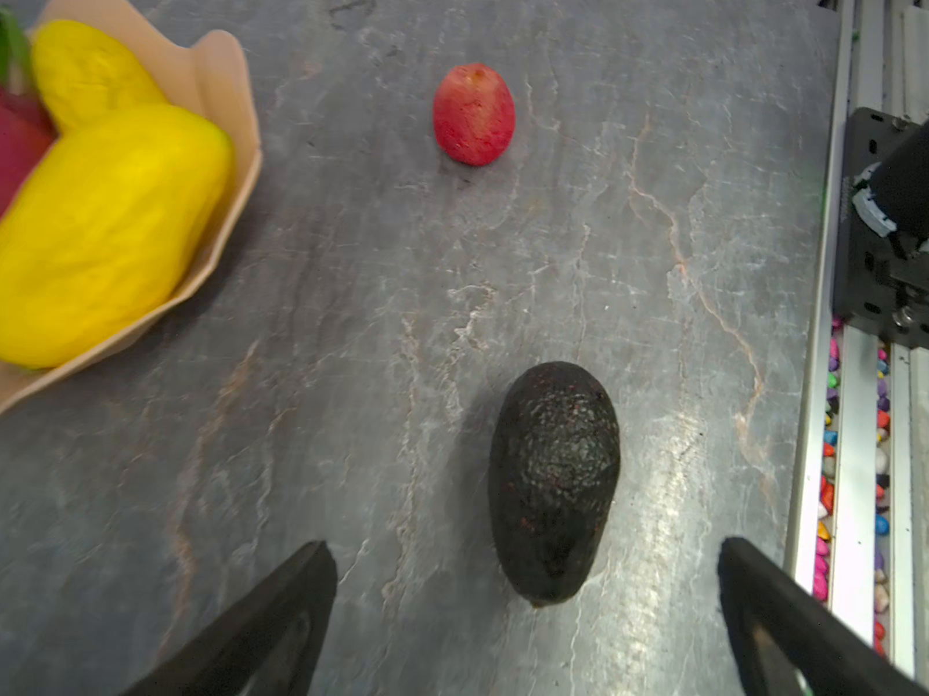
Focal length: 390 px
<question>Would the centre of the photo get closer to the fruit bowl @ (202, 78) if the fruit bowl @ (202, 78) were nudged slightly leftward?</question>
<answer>no</answer>
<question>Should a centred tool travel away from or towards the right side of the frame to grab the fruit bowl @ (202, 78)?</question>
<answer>away from</answer>
